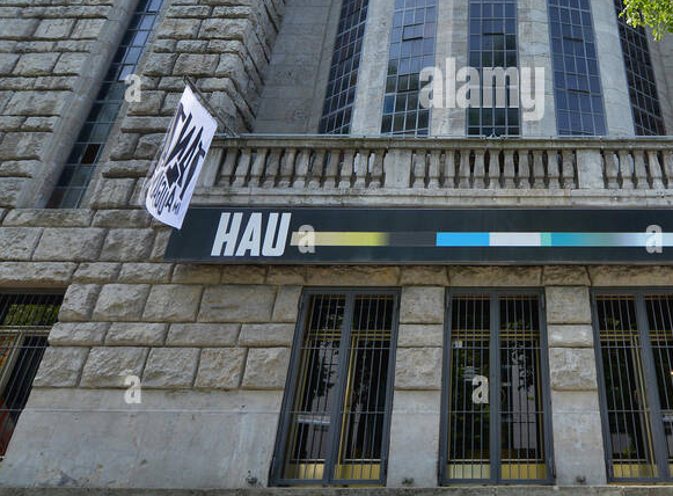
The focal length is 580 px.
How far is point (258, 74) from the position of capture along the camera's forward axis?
47.6ft

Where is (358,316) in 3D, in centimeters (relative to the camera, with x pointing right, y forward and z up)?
(50, 1060, -111)

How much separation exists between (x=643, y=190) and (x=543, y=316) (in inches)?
115

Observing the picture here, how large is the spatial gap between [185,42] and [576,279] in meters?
9.76

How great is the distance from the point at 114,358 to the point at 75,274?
1806mm

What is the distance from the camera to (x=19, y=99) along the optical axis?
1375 cm

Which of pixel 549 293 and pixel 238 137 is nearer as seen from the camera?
pixel 549 293

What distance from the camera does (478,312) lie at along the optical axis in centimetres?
1005

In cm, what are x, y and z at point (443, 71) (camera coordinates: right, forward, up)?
(243, 1262, 405)

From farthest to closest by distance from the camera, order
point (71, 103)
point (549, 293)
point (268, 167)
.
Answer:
1. point (71, 103)
2. point (268, 167)
3. point (549, 293)

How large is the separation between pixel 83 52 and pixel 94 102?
3.61 feet

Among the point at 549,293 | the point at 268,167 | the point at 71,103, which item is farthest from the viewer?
the point at 71,103

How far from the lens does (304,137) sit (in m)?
11.2

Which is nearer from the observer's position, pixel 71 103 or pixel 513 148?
pixel 513 148

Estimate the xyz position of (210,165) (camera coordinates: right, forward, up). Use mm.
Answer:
(-2206, 11639, 1654)

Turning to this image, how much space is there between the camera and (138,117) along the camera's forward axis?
1278 centimetres

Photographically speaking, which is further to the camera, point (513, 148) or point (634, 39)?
point (634, 39)

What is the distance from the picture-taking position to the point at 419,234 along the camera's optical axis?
993 cm

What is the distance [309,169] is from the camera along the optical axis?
438 inches

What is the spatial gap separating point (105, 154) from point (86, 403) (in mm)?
4871

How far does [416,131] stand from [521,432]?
6283 millimetres

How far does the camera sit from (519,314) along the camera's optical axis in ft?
32.5

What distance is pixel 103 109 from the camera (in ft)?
46.7
